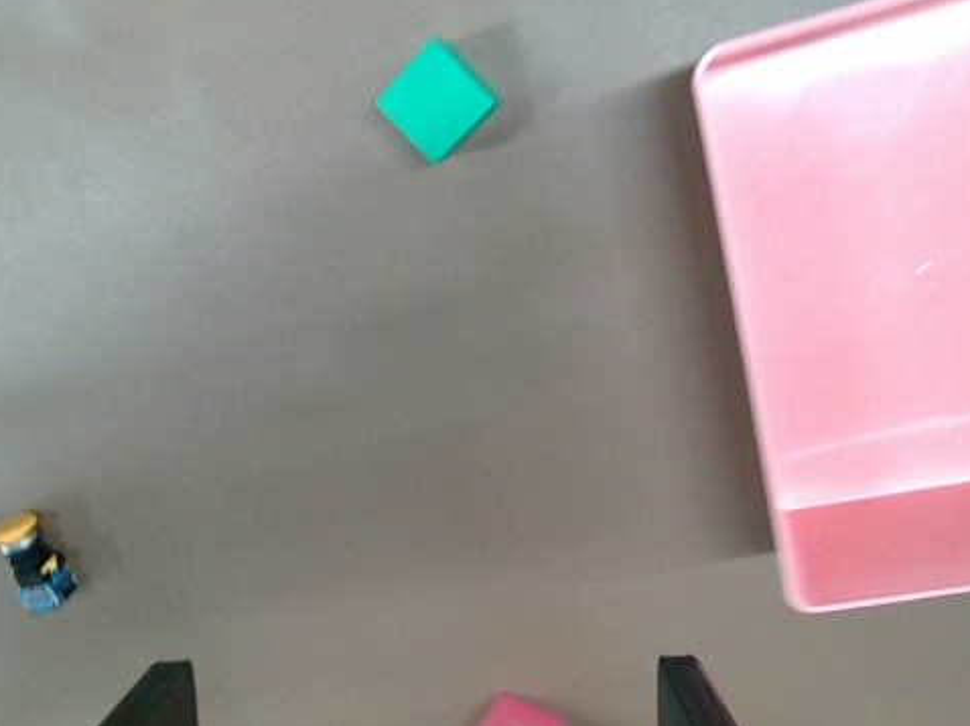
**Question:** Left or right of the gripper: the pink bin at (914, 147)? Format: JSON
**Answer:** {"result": "right"}

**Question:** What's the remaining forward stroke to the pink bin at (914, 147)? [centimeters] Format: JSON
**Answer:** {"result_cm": 30.5}

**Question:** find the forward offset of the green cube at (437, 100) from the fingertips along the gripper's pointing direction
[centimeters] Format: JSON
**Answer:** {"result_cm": 30.0}

